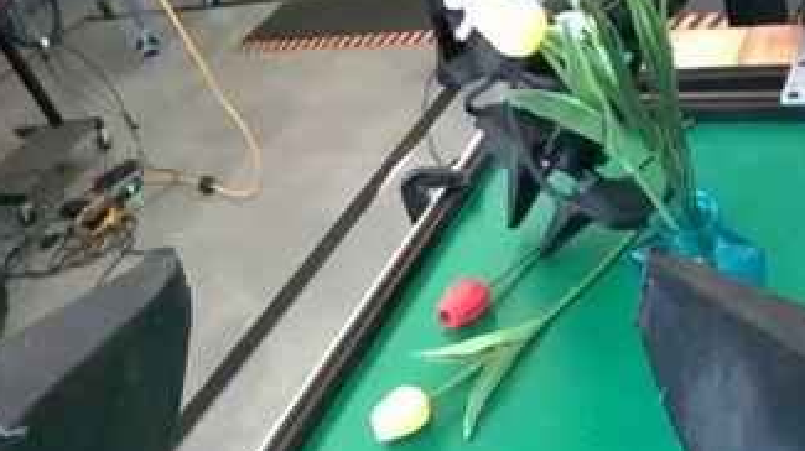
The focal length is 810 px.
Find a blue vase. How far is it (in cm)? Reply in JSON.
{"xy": [707, 241], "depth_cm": 52.8}
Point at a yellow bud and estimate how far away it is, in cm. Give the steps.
Pixel: (400, 415)
Edges: (372, 421), (429, 402)
Apparent size = sqrt((429 - 372)^2 + (421 - 402)^2) = 60 px
True size ≈ 4.6 cm
Depth = focal length * true size / apparent size = 810 * 4.6 / 60 = 62.1 cm
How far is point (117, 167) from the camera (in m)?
3.307
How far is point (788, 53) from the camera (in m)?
0.825
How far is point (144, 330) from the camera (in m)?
0.087
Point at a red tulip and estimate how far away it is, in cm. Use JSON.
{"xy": [466, 301], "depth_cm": 69.2}
